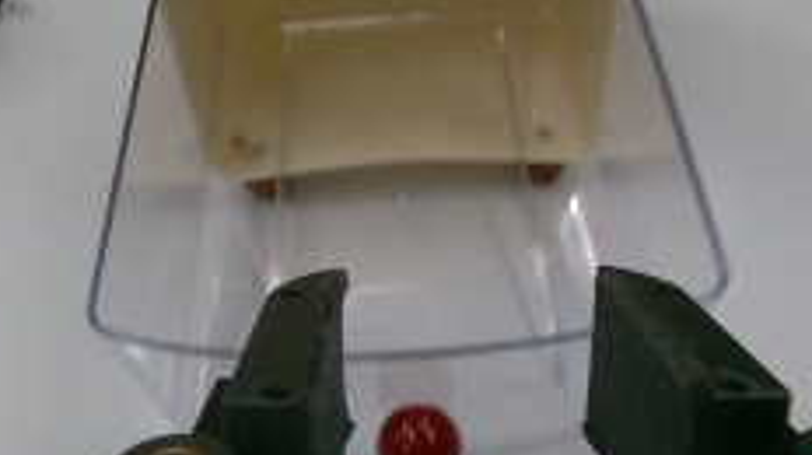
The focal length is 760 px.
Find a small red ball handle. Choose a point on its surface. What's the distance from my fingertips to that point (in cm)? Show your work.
Where the fingertips would meet: pixel (464, 320), depth ≈ 11.2 cm
Small red ball handle: pixel (418, 446), depth ≈ 14.4 cm
Forward = object depth - fingertip depth = 14.4 - 11.2 = 3.2 cm
Right of the fingertips ≈ -0.6 cm
Down from the fingertips ≈ 2.6 cm
Straight-line distance = √(forward² + right² + down²) = √(3.2² + (-0.6)² + 2.6²) = 4.2 cm
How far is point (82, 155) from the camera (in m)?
0.295
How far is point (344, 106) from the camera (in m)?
0.276
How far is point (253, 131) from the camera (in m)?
0.273
